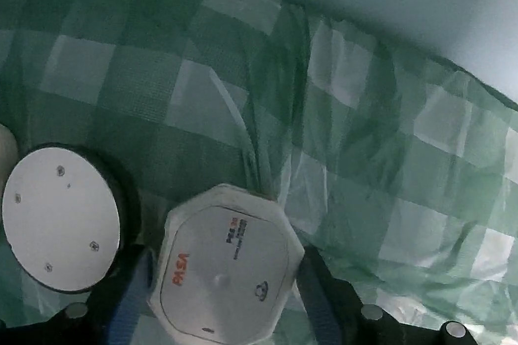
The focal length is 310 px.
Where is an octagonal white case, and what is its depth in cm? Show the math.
Position in the image: (228, 284)
Edges: (160, 249), (290, 293)
Span in the image = √((290 - 160)² + (293 - 249)²) = 137 px
Real span ≈ 5.2 cm
Distance = focal length · real span / span in the image = 310 · 5.2 / 137 = 11.8 cm
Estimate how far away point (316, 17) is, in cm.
12.0
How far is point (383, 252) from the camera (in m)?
0.13
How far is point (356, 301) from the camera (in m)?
0.08
